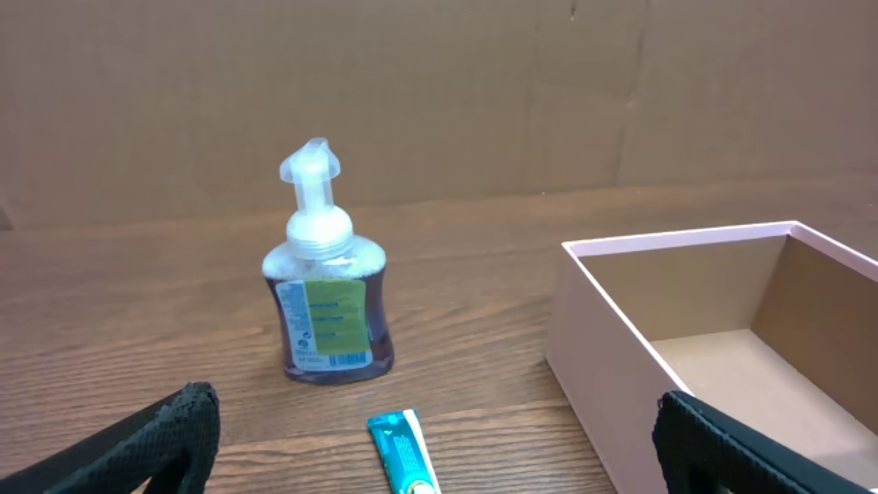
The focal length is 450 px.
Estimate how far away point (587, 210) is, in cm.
59.5
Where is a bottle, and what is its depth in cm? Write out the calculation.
Position in the image: (324, 266)
Edges: (265, 276), (381, 249)
Size in the image = √((381 − 265)² + (276 − 249)²) = 119 px
True size ≈ 7.7 cm
Distance from the camera = focal length × true size / size in the image = 450 × 7.7 / 119 = 29.1 cm
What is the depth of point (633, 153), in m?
0.649
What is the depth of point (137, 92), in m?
0.504
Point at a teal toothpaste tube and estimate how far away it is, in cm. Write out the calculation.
Position in the image: (394, 427)
Edges: (383, 463), (426, 448)
Size in the image = √((426 − 383)² + (463 − 448)²) = 46 px
True size ≈ 2.7 cm
Distance from the camera = focal length × true size / size in the image = 450 × 2.7 / 46 = 26.4 cm
